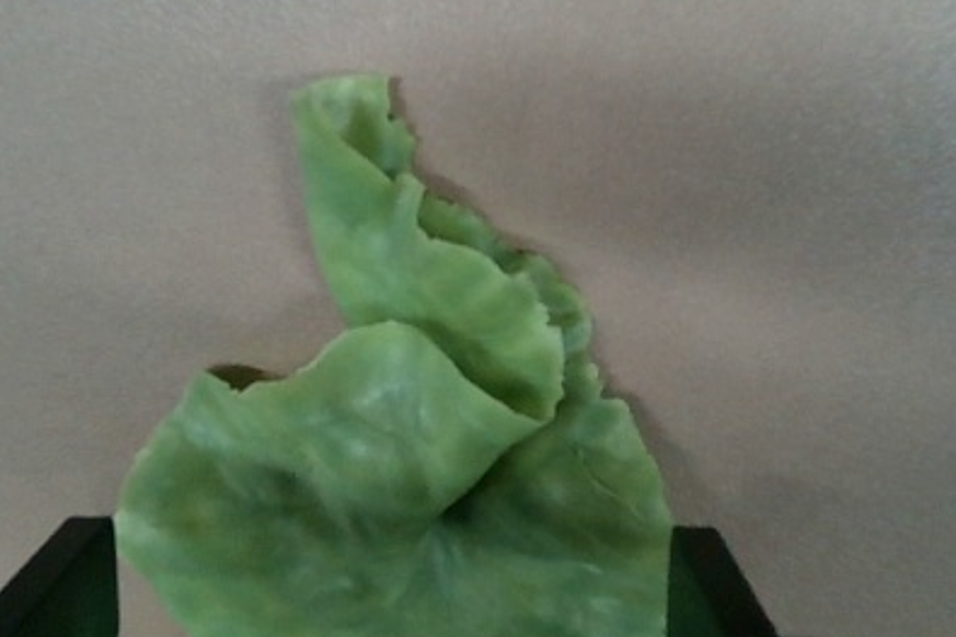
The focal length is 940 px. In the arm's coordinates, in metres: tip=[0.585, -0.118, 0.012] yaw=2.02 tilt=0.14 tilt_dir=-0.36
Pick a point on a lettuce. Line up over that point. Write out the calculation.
Lettuce: at (395, 548)
Going straight down, the gripper lands at: (402, 543)
Error right in the image: about -0.002 m
Error up in the image: about -0.001 m
Image right, in the arm's axes = (cos(yaw), sin(yaw)) = (cos(2.02), sin(2.02)) = (-0.434, 0.901)
Image up, in the arm's axes = (-sin(yaw), cos(yaw)) = (-0.901, -0.434)
Move = error right * image right + error up * image up = -0.002 * (-0.434, 0.901) + (-0.001) * (-0.901, -0.434) = (0.002, -0.001) m
Target = tip + move = (0.585, -0.118) + (0.002, -0.001) = (0.587, -0.119) m
Length of the move = sqrt(0.002^2 + (-0.001)^2) = 0.002 m
Lined up before the move (within 0.02 m)? 0.002 < 0.02, so yes
